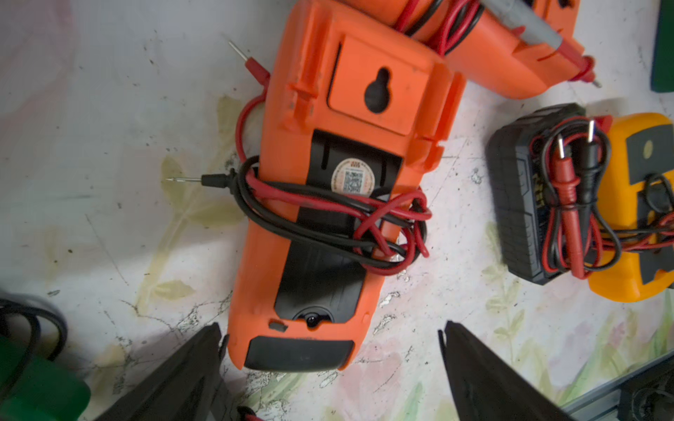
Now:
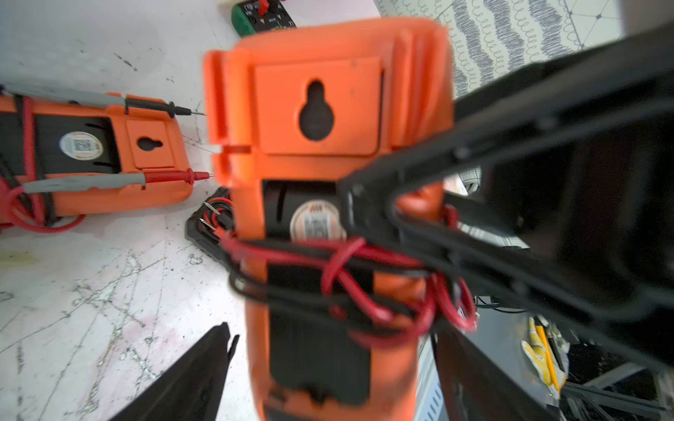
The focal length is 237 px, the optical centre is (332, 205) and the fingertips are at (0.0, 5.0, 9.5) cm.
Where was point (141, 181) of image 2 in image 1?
[555, 47]
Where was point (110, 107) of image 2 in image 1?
out of view
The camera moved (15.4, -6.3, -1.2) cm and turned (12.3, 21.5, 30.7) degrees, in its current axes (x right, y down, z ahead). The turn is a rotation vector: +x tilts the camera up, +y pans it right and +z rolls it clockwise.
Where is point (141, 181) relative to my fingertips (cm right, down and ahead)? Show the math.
Same point in image 1: (555, 47)
Lens distortion: small
With the camera's turn undone = (555, 47) rotated by (-12.3, -21.5, -30.7) degrees = (350, 84)
Disparity in x = 350 - 141 = 209 px
Pixels from centre = 350 - 332 = 18 px
Depth = (focal length × move right - pixels from centre × move ahead) / disparity = (237 × 15.4 - 18 × (-1.2)) / 209 = (3649.8 - (-21.6)) / 209 = 3671.4 / 209 = 17.6 cm
Right of the camera ≈ -14.2 cm
Down from the camera ≈ -1.6 cm
From the fingertips = (right, down, depth) - fingertips = (-14.2, -1.6, 17.6) - (0.0, 5.0, 9.5) = (-14.2, -6.6, 8.1) cm
Would the fingertips close on that exact spot? no
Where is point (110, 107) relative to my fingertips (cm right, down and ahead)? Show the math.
Same point in image 1: out of view, so can't triangulate
Depth ≈ 17.7 cm
Right of the camera ≈ -16.7 cm
Down from the camera ≈ -6.9 cm
From the fingertips = (right, down, depth) - fingertips = (-16.7, -6.9, 17.7) - (0.0, 5.0, 9.5) = (-16.7, -11.9, 8.2) cm
Would the fingertips close on that exact spot? no
